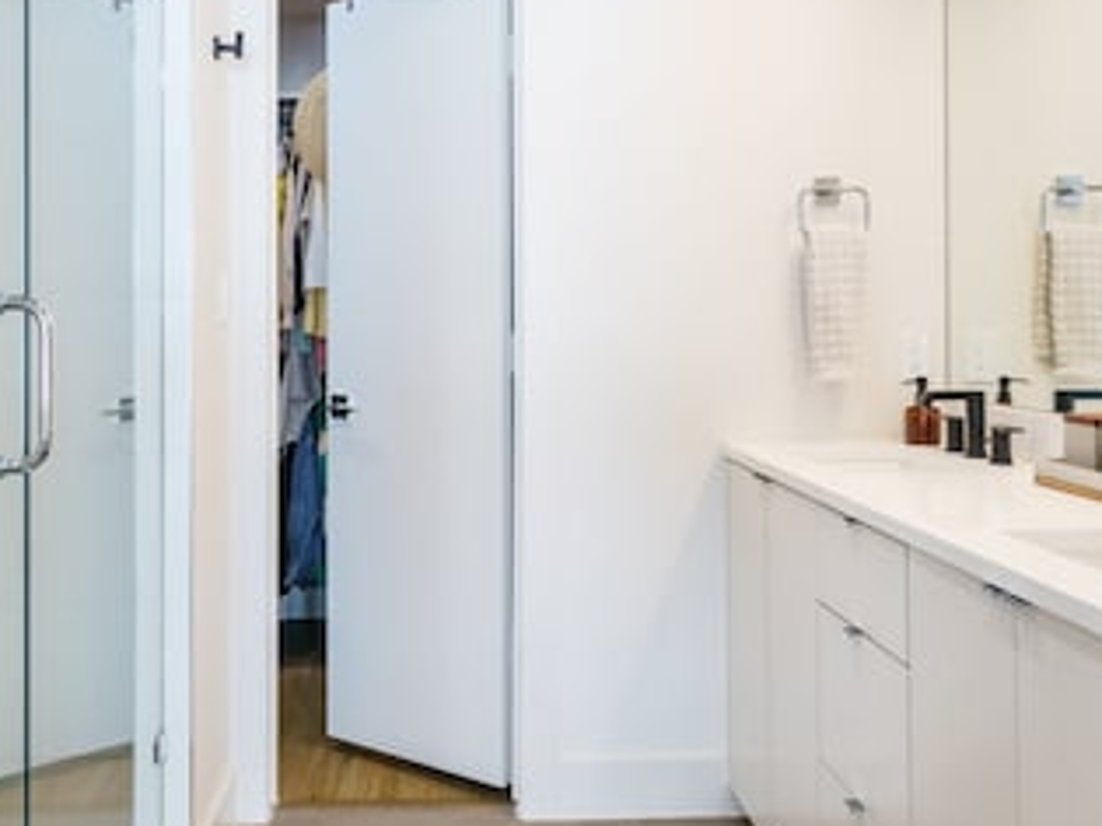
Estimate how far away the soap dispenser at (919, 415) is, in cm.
246.1
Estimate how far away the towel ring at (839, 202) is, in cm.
255.4
